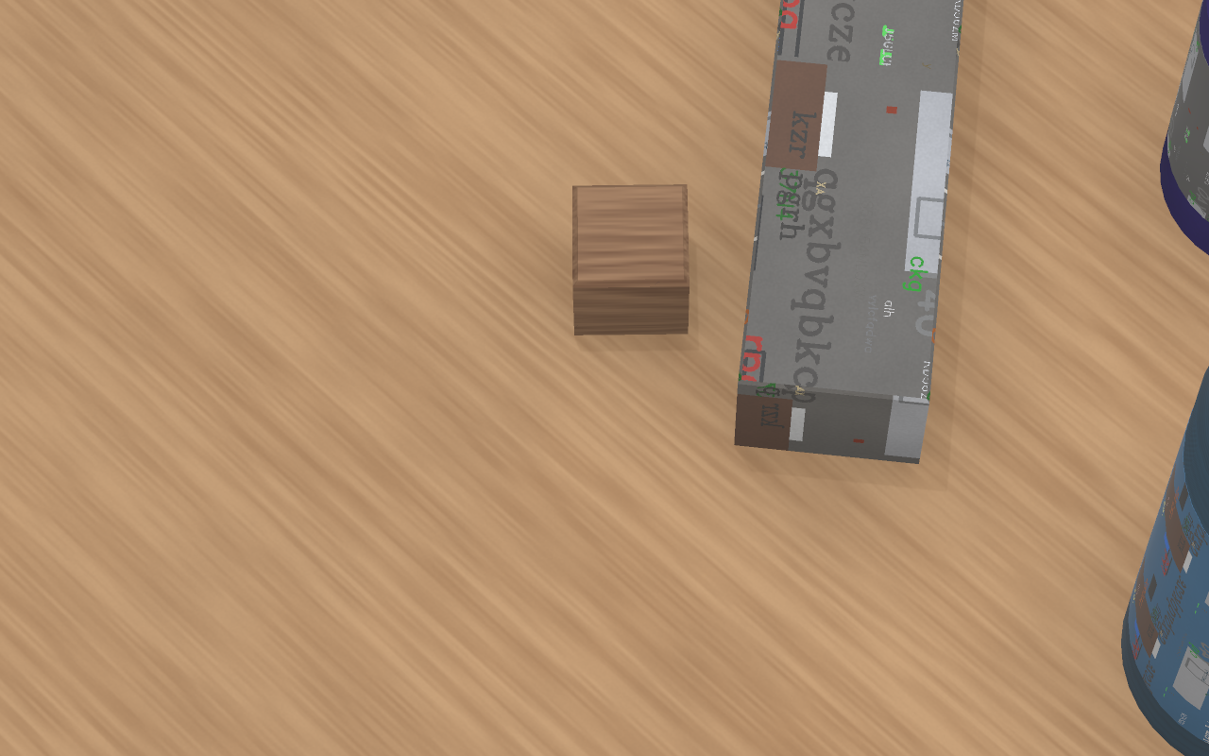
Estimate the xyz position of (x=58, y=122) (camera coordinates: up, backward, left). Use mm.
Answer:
(68, -932, 146)

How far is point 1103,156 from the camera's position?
3.034ft

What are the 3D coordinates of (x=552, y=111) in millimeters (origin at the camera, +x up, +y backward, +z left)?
(71, -932, 14)

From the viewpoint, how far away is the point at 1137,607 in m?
0.835

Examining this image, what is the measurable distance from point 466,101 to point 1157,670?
0.244m

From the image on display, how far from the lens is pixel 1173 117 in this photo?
0.899m

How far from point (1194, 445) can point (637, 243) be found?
18.3 centimetres

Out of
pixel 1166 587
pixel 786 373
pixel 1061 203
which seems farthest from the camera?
pixel 1061 203

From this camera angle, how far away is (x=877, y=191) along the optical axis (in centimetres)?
87.8

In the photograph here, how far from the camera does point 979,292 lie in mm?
908

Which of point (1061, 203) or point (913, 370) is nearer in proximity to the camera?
point (913, 370)

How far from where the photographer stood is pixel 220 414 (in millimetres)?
894

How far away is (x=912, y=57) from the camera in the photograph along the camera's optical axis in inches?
35.25

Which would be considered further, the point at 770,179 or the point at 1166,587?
the point at 770,179

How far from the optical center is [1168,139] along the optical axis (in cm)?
90.7

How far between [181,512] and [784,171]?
17.4 centimetres

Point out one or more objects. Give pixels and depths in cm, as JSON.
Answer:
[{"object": "block", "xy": [630, 259], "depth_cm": 87.9}]

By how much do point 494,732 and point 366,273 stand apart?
0.432 feet
